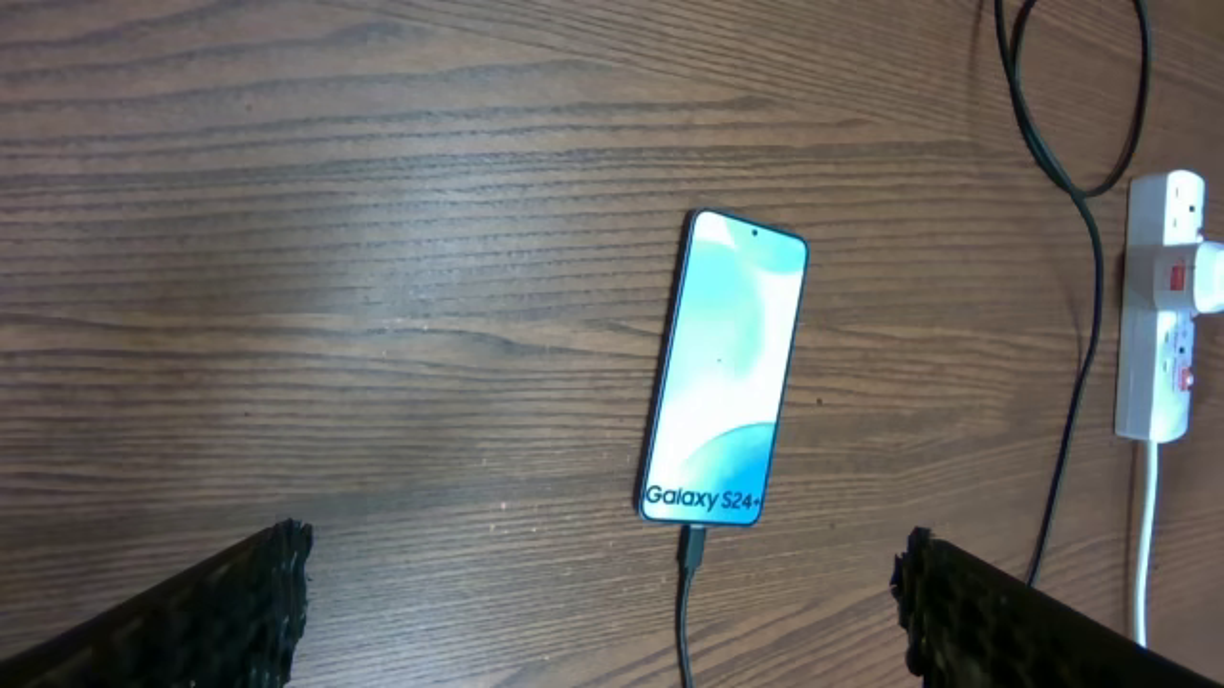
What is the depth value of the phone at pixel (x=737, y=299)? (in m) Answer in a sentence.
The phone at pixel (x=737, y=299) lies at roughly 0.317m from the camera.
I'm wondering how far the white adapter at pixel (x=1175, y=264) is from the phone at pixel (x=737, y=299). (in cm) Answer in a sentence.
The 3D distance between the phone at pixel (x=737, y=299) and the white adapter at pixel (x=1175, y=264) comes to 36.4cm.
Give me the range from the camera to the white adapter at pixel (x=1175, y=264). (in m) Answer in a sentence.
Measured from the camera, the white adapter at pixel (x=1175, y=264) is 0.441m away.
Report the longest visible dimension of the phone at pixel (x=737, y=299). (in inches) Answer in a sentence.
The actual length of the phone at pixel (x=737, y=299) is close to 6.1in.
